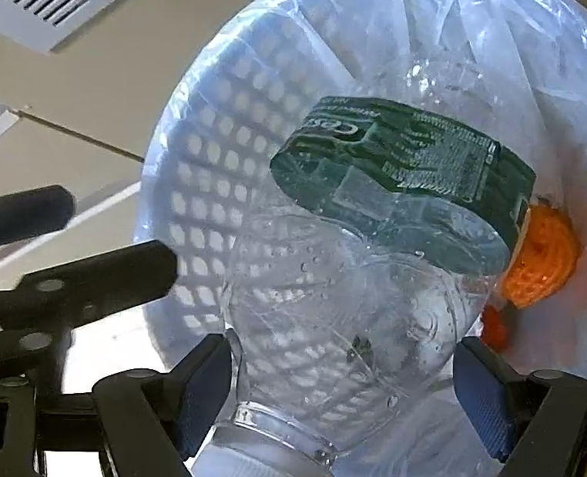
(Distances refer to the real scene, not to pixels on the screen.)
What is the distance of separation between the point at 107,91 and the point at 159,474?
35.3cm

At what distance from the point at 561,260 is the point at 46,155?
38.6 centimetres

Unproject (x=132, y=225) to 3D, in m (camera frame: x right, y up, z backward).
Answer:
(-0.179, 0.013, -0.624)

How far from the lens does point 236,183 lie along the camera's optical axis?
0.327 m

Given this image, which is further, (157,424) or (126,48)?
(126,48)

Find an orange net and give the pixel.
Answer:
(546,255)

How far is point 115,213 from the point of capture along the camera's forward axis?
22.90 inches

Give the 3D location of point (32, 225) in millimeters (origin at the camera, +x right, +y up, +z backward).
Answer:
(-106, 4, -218)

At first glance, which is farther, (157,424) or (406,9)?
(406,9)

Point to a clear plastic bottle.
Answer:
[400, 170]

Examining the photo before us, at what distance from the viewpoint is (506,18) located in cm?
22.6

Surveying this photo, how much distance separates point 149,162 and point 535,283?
23.4cm

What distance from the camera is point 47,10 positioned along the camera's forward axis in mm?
284

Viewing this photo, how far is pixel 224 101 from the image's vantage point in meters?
0.297

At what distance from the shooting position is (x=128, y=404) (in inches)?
3.42

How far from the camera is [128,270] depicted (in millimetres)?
170

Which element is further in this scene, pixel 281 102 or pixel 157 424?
pixel 281 102

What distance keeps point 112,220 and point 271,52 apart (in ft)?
1.203

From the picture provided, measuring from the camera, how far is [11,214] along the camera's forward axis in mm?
209
